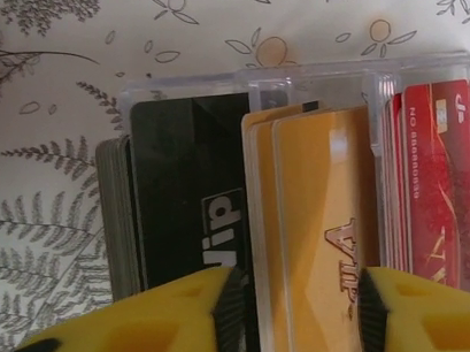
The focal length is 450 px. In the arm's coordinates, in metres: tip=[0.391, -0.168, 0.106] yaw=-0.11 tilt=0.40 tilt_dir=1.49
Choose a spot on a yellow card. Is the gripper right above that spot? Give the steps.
Yellow card: at (317, 227)
Going straight down, the gripper lands at: (301, 244)
Gap right in the image ≈ 0.005 m
Gap up in the image ≈ 0.003 m
Image right, in the arm's axes = (cos(yaw), sin(yaw)) = (cos(-0.11), sin(-0.11)) = (0.994, -0.110)
Image up, in the arm's axes = (-sin(yaw), cos(yaw)) = (0.110, 0.994)
Move = gap right · image right + gap up · image up = 0.005 · (0.994, -0.110) + 0.003 · (0.110, 0.994) = (0.005, 0.002) m
Target = tip + move = (0.391, -0.168) + (0.005, 0.002) = (0.396, -0.166) m
Length of the move = √(0.005² + 0.002²) = 0.005 m
Lined up (within 0.02 m)? 0.005 < 0.02, so yes
